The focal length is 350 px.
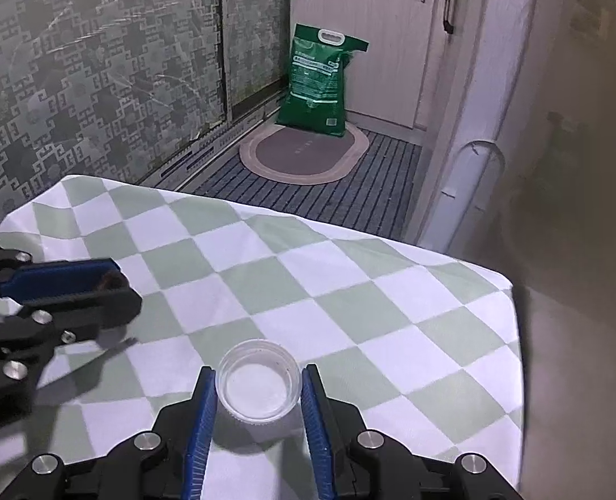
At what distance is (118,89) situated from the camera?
23.29 inches

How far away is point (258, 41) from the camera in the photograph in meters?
1.107

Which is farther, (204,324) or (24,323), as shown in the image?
(204,324)

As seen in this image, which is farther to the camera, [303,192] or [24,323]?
[303,192]

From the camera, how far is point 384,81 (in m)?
1.204

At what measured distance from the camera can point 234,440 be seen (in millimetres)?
113

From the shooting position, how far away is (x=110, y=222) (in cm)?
19.2

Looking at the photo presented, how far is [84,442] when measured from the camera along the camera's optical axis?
0.317 ft

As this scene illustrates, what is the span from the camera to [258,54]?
1.144 m

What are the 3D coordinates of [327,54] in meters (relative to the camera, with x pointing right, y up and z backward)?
(0.095, 0.733, -1.154)

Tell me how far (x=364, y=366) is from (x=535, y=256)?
5.41 inches

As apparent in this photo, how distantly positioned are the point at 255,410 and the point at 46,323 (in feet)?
0.265

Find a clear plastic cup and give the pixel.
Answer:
[258,388]

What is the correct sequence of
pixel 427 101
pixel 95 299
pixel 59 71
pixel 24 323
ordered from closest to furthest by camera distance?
pixel 24 323, pixel 95 299, pixel 59 71, pixel 427 101

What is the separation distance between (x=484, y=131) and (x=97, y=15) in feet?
2.218

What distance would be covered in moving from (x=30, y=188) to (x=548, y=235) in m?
0.703

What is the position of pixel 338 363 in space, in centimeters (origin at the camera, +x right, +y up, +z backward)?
(1.3, -4.7, -14.0)

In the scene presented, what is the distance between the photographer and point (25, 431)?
0.091m
